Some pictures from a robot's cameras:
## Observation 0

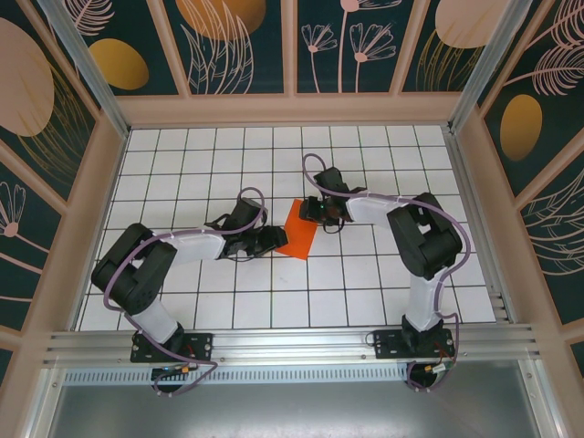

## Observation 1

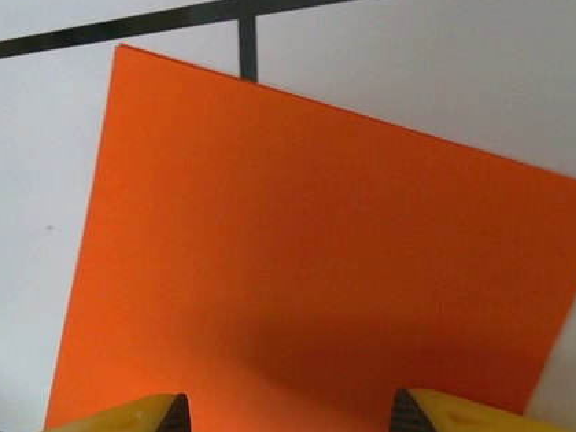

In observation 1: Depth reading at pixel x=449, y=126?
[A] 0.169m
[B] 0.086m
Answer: B
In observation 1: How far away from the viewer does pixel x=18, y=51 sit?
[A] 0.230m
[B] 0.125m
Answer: B
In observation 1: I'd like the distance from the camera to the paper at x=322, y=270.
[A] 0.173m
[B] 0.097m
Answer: B
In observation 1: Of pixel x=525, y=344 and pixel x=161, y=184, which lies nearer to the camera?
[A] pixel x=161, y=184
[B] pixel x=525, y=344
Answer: B
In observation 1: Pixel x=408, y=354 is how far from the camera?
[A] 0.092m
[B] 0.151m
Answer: A
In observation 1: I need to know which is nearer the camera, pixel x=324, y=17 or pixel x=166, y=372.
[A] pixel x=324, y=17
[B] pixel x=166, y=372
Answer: A
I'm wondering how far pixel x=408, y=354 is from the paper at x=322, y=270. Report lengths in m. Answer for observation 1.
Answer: 0.020m
